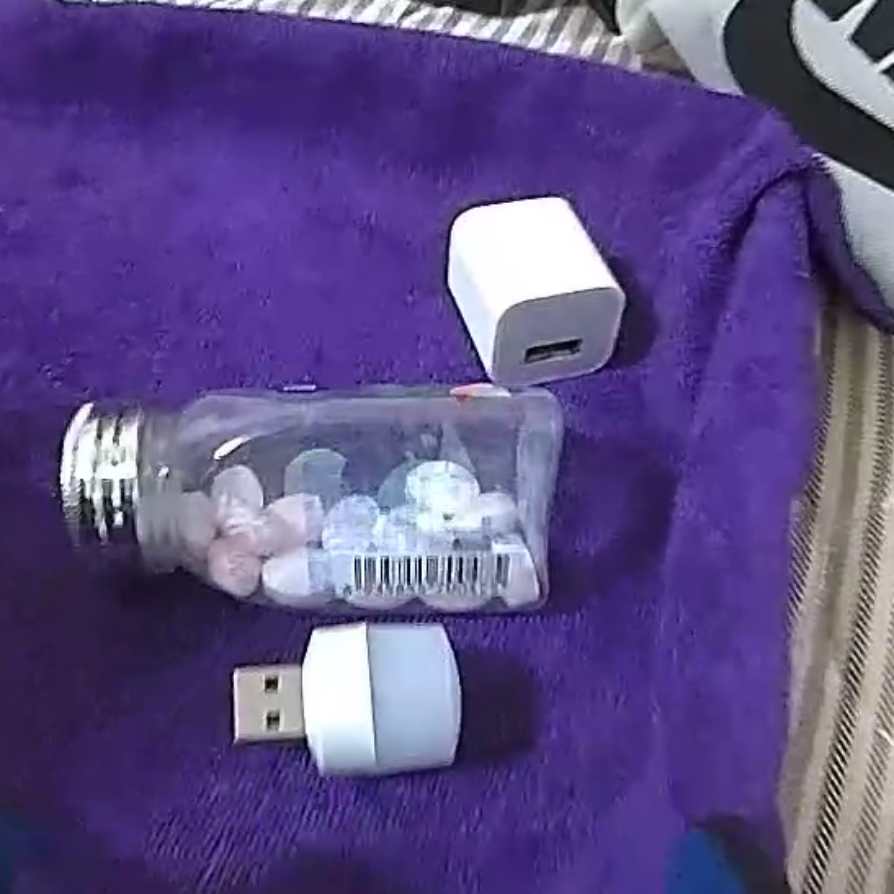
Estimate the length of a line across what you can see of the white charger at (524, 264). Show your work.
True size ≈ 3.9 cm
Edge pixels: (498, 203), (573, 377)
Size in pixels = √((573 − 498)² + (377 − 203)²) = 189 px
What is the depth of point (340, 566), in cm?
16.4
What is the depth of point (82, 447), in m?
0.162
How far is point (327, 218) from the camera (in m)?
0.228
